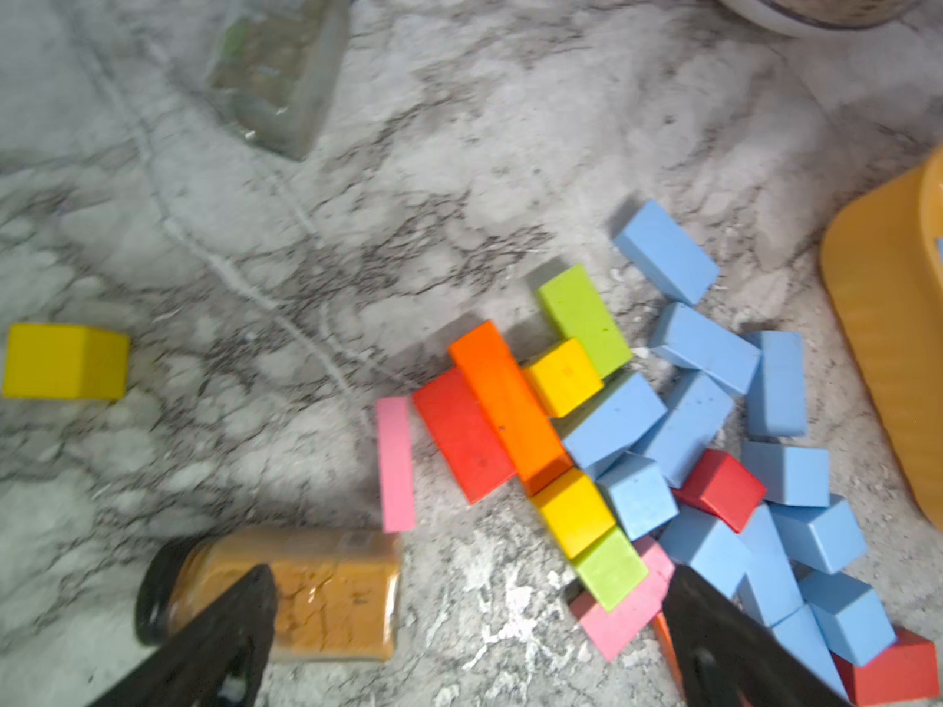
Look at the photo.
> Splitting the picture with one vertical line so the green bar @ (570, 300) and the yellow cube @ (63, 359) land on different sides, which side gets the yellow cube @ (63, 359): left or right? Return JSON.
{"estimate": "left"}
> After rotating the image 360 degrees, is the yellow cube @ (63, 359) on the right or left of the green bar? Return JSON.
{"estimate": "left"}
